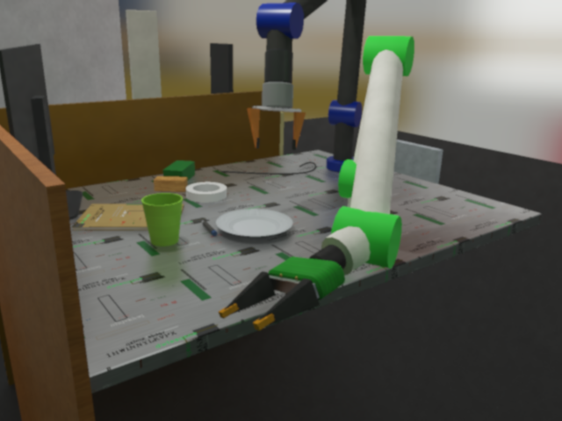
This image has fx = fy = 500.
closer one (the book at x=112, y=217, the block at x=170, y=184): book
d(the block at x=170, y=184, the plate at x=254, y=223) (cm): 35.0
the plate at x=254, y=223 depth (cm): 118.5
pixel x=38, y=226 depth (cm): 63.3
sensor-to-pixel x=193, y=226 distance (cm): 116.5
